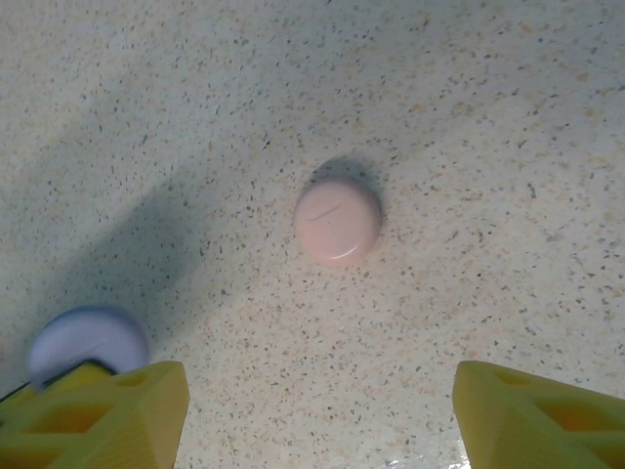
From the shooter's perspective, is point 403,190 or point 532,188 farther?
point 403,190

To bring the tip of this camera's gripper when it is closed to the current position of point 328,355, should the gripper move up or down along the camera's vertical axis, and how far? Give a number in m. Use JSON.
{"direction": "down", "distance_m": 0.036}

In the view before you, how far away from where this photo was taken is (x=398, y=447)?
0.707 ft

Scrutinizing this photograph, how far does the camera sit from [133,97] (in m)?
0.283

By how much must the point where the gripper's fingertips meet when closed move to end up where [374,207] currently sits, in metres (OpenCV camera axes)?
(0.031, -0.051, 0.111)

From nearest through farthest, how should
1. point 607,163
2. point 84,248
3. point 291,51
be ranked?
point 607,163 < point 291,51 < point 84,248

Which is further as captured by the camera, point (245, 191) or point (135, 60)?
point (135, 60)

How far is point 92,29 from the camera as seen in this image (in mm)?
298

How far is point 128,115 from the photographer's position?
0.937 ft

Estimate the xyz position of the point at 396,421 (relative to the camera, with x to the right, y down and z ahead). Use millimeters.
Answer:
(47, 104, 216)

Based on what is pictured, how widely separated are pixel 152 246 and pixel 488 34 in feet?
0.820

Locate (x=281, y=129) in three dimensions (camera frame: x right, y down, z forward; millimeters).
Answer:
(-20, -68, 239)

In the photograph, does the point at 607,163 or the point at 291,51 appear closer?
the point at 607,163

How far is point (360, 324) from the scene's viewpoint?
222mm

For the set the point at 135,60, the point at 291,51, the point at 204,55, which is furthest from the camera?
the point at 135,60

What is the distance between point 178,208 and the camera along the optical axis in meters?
0.270

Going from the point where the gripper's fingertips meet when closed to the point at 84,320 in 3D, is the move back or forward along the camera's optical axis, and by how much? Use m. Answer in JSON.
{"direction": "forward", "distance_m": 0.074}

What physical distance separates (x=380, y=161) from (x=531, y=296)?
0.345 feet

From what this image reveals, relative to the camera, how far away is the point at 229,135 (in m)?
0.253

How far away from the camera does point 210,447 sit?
0.865 ft

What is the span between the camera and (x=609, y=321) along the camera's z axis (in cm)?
17.8

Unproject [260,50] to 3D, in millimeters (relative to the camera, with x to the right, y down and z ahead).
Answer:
(-34, -120, 243)

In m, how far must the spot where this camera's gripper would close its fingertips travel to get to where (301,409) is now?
0.162

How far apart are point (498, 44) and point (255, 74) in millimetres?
142

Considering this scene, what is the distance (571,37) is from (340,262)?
0.515ft

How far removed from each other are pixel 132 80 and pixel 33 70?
115 mm

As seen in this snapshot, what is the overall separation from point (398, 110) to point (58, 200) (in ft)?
0.930
